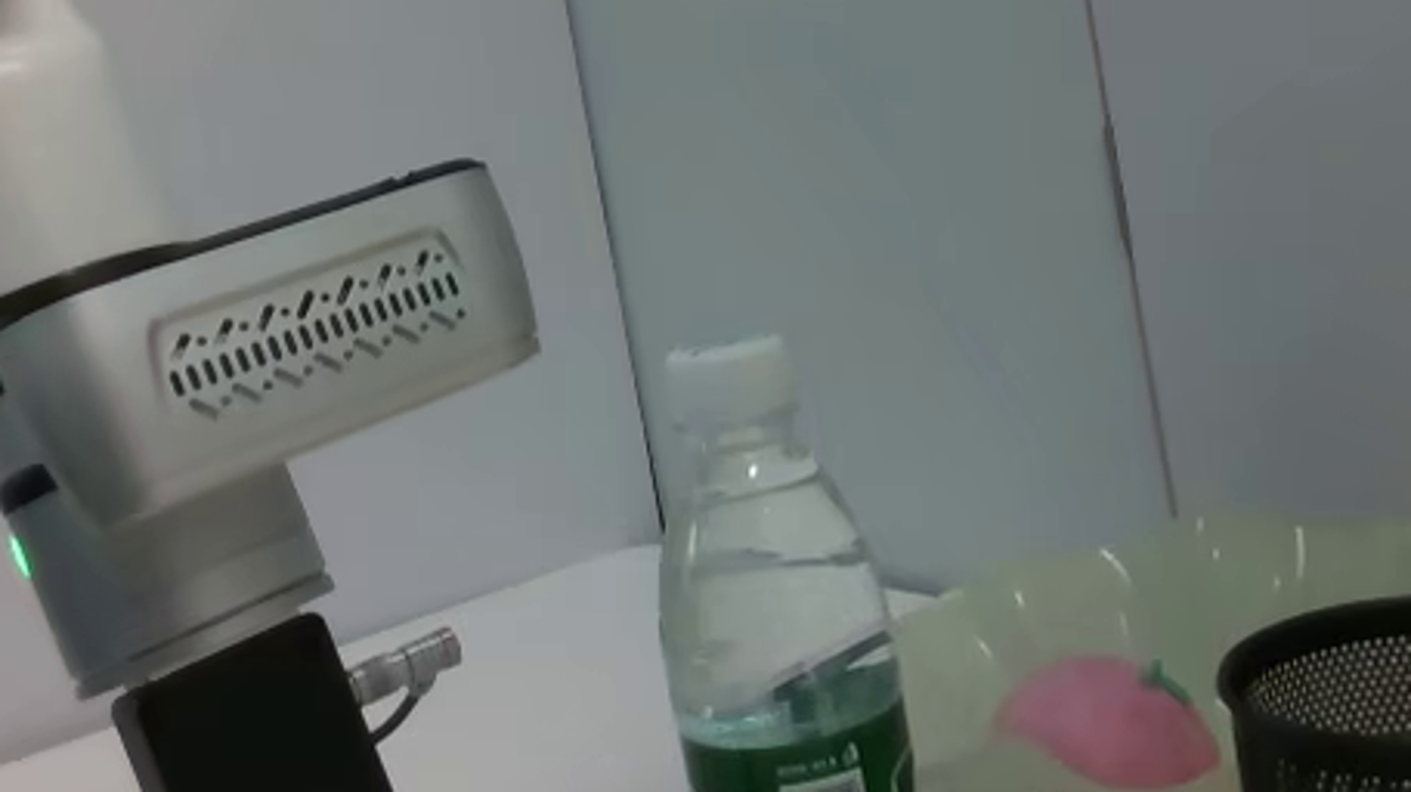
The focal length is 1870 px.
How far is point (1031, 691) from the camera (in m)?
0.538
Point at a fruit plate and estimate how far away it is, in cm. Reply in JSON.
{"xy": [1062, 675], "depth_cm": 54.0}
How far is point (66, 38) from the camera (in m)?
0.427
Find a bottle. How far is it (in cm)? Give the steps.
Pixel: (772, 601)
Edge pixels: (670, 676), (889, 638)
Size in the image = √((889 - 670)² + (676 - 638)²) = 222 px
True size ≈ 5.7 cm
Distance from the camera = focal length × true size / size in the image = 1870 × 5.7 / 222 = 48.0 cm
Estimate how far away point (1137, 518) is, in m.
0.733
